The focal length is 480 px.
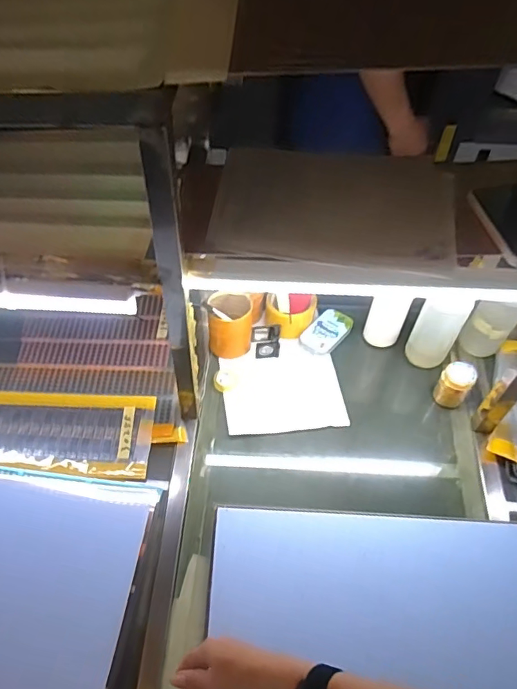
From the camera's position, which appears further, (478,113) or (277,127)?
(478,113)

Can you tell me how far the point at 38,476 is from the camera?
0.723m

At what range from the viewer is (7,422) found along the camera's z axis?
0.796 metres

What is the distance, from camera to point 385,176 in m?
0.775

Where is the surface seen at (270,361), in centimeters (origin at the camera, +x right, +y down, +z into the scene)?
(1.8, 4.4, 92.3)

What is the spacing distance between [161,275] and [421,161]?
16.03 inches

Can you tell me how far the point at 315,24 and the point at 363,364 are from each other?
103.0 centimetres

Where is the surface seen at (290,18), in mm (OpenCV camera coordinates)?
(68, -825, 1556)

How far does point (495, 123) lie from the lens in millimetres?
1698

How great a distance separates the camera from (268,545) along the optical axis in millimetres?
699

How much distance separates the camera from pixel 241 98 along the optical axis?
4.843 ft

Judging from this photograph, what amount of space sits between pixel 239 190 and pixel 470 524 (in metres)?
0.594

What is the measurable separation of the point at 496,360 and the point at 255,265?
547mm

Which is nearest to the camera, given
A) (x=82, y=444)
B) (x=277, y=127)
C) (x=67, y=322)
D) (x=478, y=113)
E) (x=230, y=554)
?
(x=230, y=554)

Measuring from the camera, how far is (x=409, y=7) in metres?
1.545

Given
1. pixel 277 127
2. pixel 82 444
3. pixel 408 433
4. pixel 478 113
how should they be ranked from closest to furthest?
1. pixel 82 444
2. pixel 408 433
3. pixel 277 127
4. pixel 478 113

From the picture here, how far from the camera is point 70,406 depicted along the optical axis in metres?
0.828

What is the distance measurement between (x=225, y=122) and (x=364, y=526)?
1.155m

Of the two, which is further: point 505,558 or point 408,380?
point 408,380

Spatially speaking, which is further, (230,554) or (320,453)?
(320,453)

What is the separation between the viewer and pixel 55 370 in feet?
2.915

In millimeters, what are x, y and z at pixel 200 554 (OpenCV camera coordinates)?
(-87, 320, 664)

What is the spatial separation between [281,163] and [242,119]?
79.2 cm
